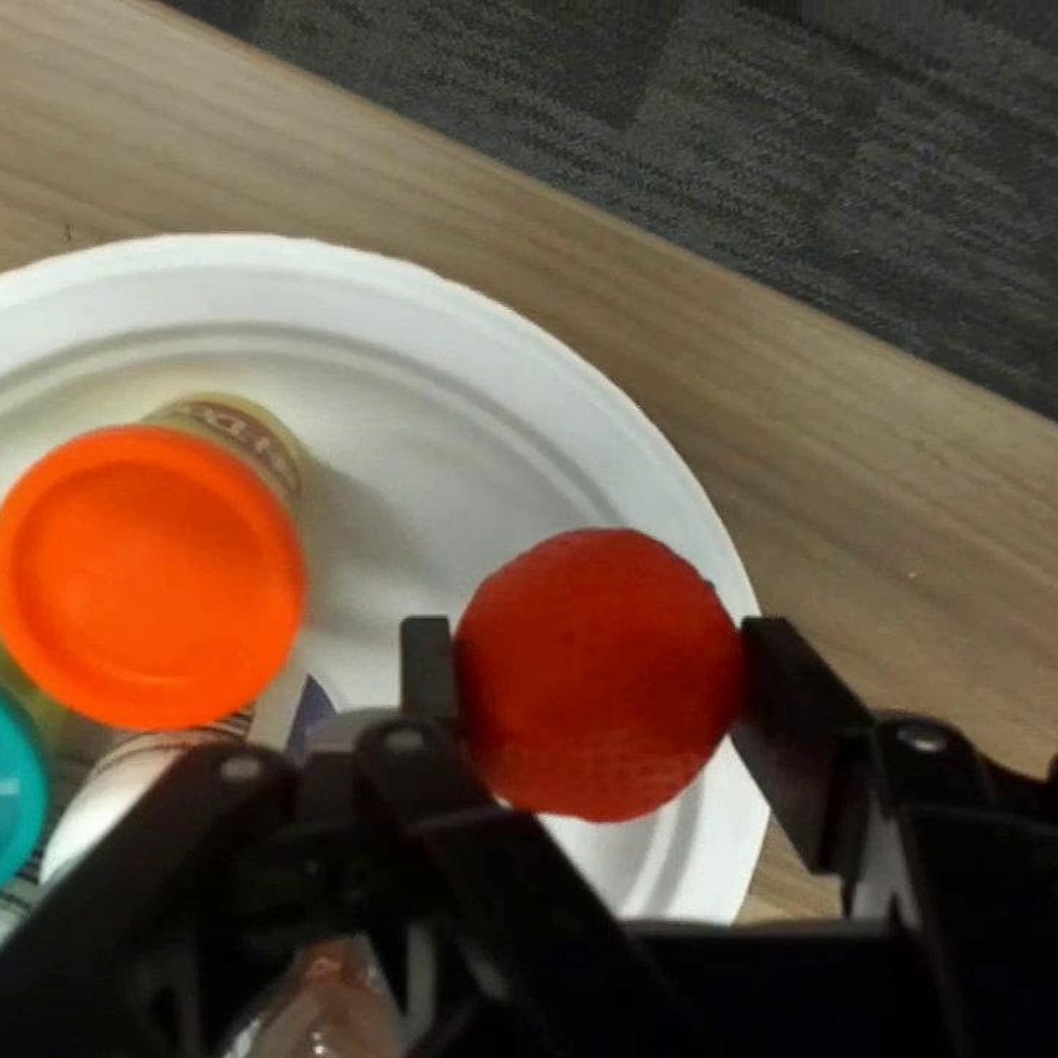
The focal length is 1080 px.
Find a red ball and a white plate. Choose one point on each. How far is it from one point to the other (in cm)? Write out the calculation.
Red ball: at (597, 634), depth ≈ 14.9 cm
White plate: at (487, 450), depth ≈ 20.7 cm
Difference across the image ≈ 3.2 cm
Depth difference = 20.7 - 14.9 = 5.8 cm
Distance = √(difference across the image² + depth difference²) = √(3.2² + 5.8²) = 6.6 cm
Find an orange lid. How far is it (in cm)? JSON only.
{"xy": [146, 567], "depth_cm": 16.8}
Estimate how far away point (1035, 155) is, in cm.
117.7
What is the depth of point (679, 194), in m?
1.22
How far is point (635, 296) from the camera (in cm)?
20.7
